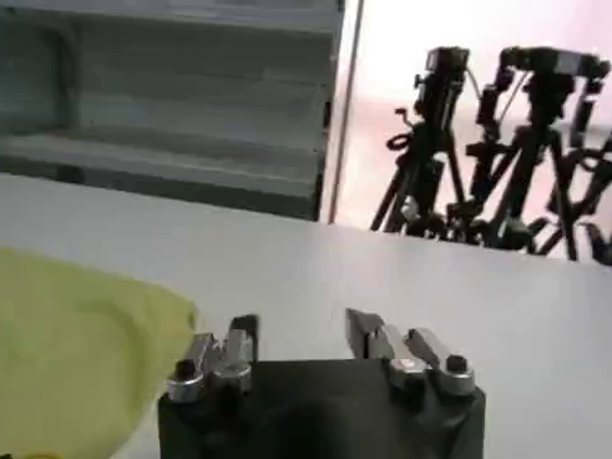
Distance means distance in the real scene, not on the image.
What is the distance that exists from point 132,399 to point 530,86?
43.77 inches

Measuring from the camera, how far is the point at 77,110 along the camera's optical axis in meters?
1.394

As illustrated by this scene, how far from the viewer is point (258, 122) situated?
1.316 metres

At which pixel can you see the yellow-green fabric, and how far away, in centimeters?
(13,343), 23.0 centimeters

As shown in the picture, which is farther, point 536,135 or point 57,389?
point 536,135

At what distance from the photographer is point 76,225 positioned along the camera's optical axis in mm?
442

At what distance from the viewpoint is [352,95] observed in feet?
4.444

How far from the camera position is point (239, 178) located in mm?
1010

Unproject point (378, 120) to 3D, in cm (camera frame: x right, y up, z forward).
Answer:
(23.9, 36.0, 138.1)

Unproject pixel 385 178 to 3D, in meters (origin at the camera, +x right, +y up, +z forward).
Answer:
(0.265, 0.167, 1.389)

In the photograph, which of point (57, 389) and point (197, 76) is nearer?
point (57, 389)

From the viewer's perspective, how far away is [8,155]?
3.572 ft

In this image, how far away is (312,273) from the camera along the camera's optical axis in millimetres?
392

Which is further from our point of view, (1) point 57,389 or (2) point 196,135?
(2) point 196,135

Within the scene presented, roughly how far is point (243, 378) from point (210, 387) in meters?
0.012

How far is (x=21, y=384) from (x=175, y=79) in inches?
49.79

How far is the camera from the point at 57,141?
45.63 inches

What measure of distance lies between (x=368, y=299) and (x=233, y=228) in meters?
0.194
